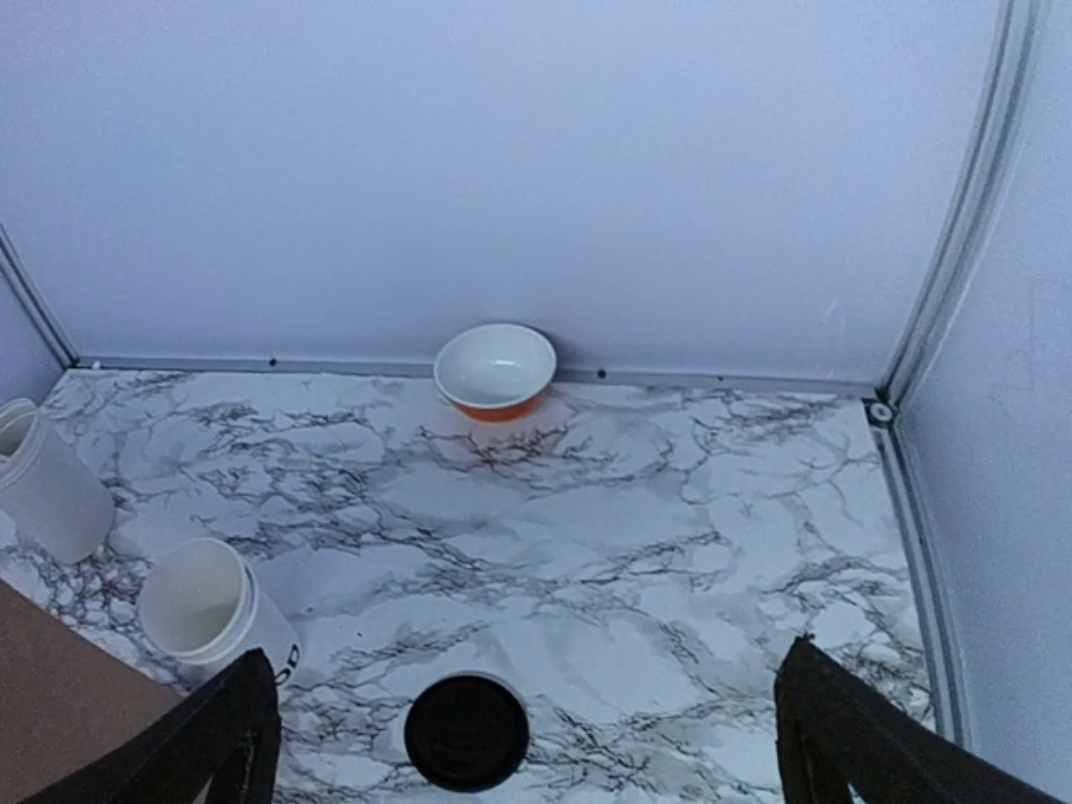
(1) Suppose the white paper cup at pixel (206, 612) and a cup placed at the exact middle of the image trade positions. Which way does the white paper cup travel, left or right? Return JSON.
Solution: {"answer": "right"}
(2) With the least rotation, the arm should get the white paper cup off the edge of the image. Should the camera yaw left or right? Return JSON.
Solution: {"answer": "right"}
